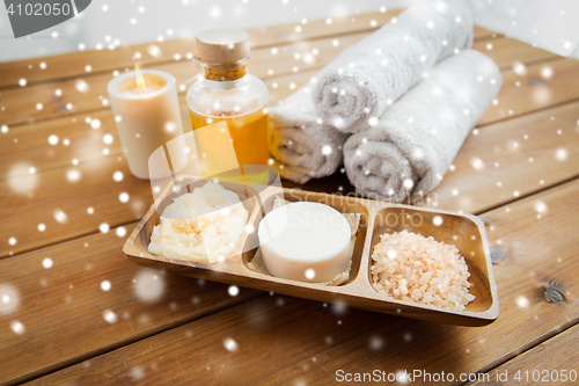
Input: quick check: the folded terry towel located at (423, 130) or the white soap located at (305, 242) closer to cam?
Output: white soap
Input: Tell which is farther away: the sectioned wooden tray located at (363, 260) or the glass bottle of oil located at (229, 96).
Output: glass bottle of oil
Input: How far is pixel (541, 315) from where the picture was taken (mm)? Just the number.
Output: 408
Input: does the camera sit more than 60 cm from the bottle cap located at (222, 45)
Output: No
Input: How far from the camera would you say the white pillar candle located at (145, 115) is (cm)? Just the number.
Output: 49
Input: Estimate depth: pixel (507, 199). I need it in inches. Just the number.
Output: 20
